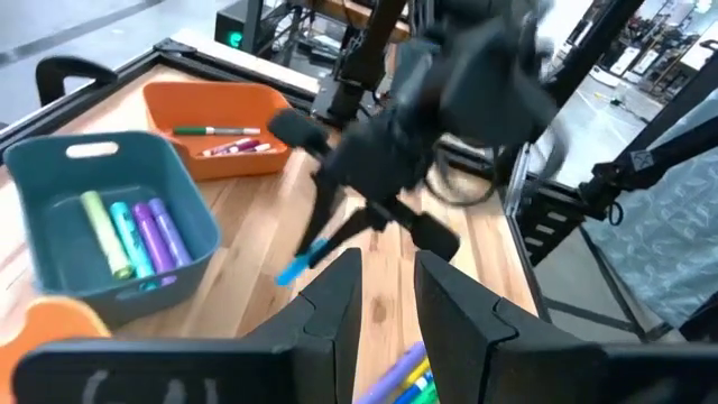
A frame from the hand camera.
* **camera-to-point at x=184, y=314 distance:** 36.5 cm
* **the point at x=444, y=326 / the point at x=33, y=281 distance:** 42.0 cm
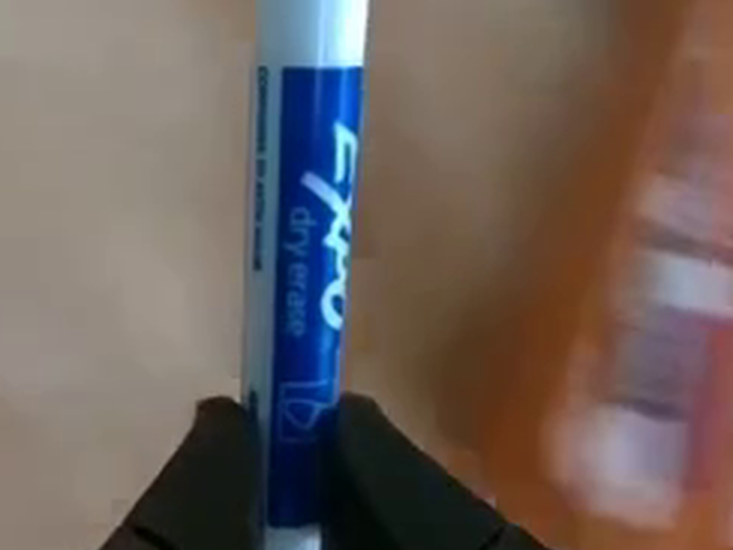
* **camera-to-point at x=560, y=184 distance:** 25.5 cm
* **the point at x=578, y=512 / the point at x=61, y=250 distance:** 15.0 cm
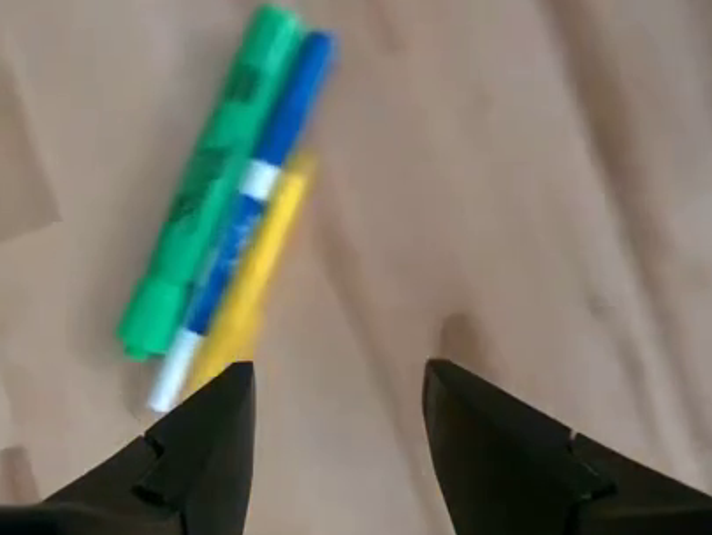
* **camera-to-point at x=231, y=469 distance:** 8.0 cm
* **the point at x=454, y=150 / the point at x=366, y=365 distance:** 8.0 cm
